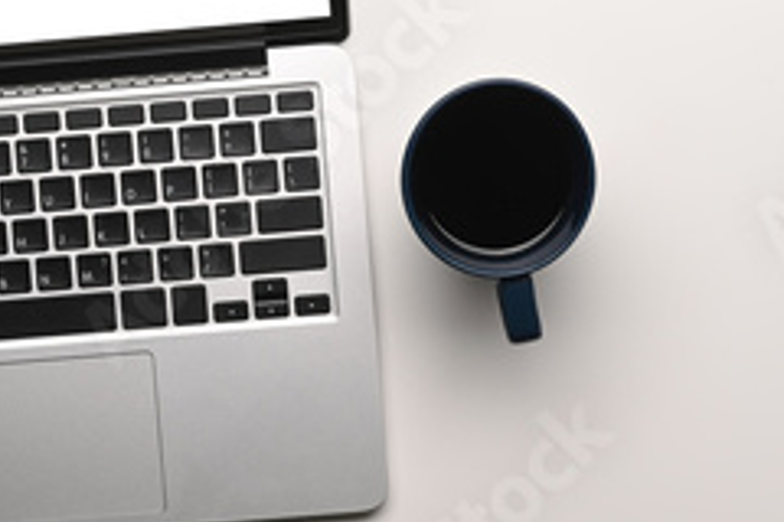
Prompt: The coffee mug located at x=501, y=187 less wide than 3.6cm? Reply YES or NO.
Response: NO.

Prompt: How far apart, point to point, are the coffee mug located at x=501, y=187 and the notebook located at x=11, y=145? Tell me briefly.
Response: About 22.0cm, straight-line.

